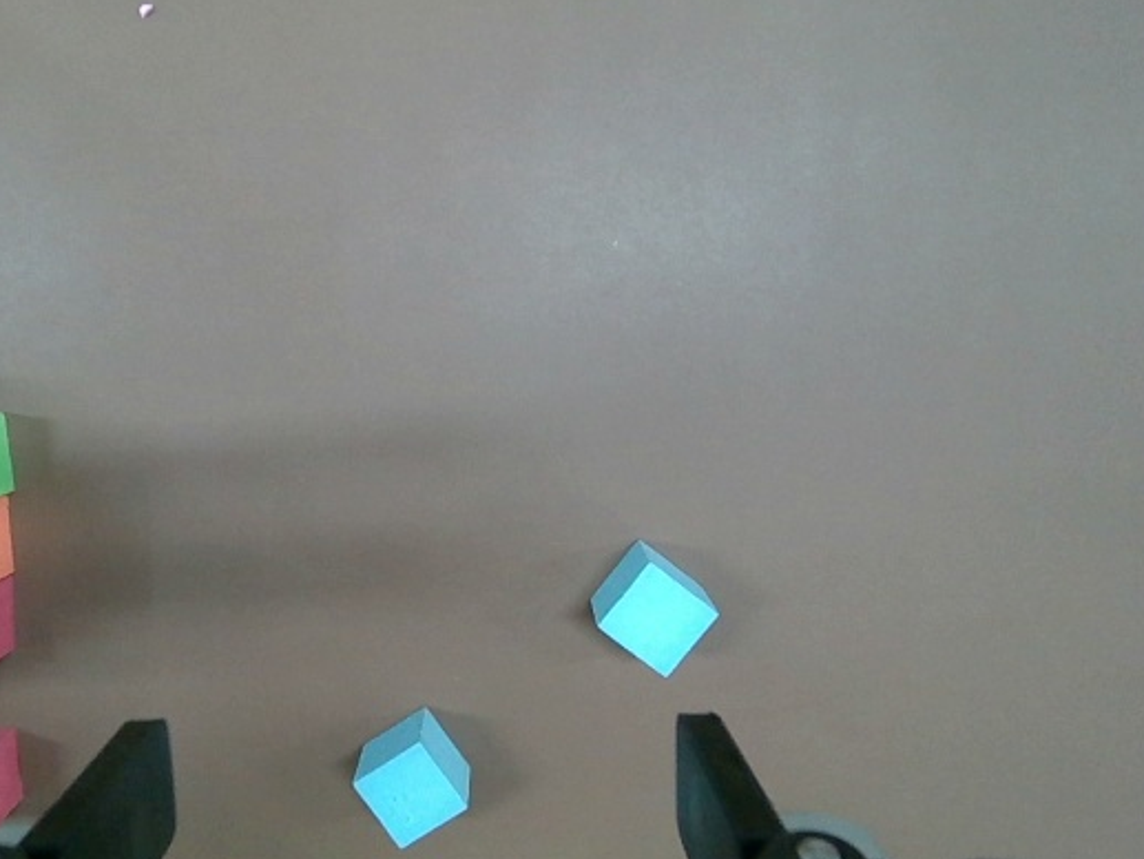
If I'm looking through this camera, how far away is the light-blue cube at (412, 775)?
Approx. 60 centimeters.
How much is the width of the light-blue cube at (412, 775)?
Approx. 7 centimeters.
